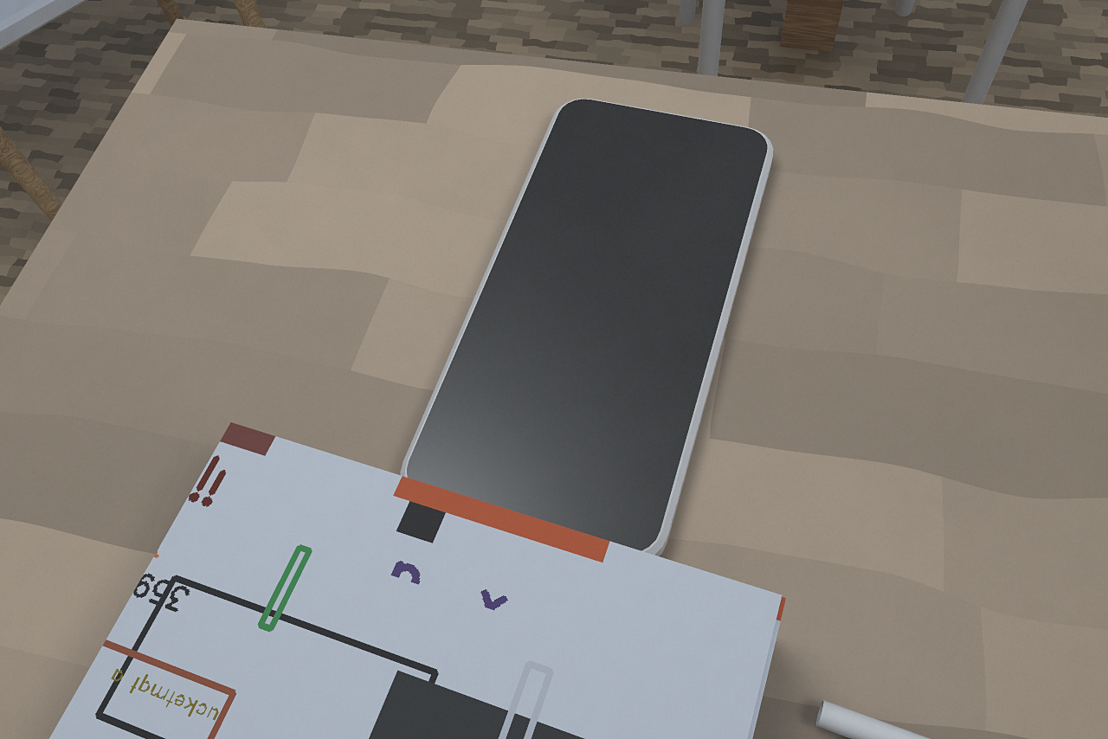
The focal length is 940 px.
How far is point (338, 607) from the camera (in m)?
0.20
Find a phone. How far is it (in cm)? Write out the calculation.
Position in the image: (599, 324)
Endpoints: (485, 273), (720, 347)
Span in the image = sqrt((720 - 485)^2 + (347 - 273)^2) = 246 px
Physical span: about 7.1 cm
Depth = focal length * physical span / span in the image = 940 * 7.1 / 246 = 27.1 cm
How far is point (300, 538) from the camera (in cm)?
21.1
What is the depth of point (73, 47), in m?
1.77
